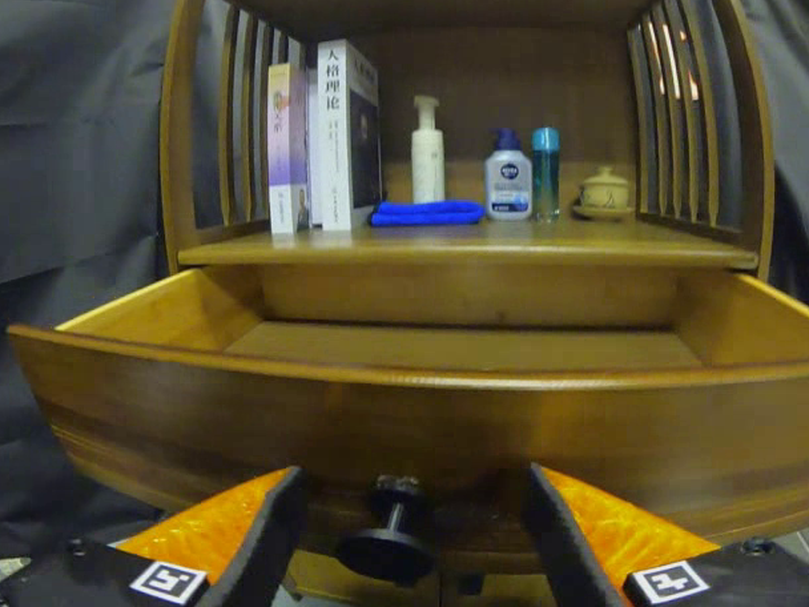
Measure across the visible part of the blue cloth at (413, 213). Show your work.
True span ≈ 13.0 cm
Edges: (373, 215), (483, 212)
Span in the image = √((483 − 373)² + (215 − 212)²) = 110 px
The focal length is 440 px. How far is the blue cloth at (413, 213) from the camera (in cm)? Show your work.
Distance = focal length × true span ÷ span in the image = 440 × 13.0 ÷ 110 = 52.0 cm
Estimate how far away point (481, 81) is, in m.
0.585
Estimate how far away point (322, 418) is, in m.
0.153
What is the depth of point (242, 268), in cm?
44.0
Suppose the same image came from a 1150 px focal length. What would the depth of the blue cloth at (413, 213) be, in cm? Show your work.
Distance = focal length × true span ÷ span in the image = 1150 × 13.0 ÷ 110 = 135.9 cm
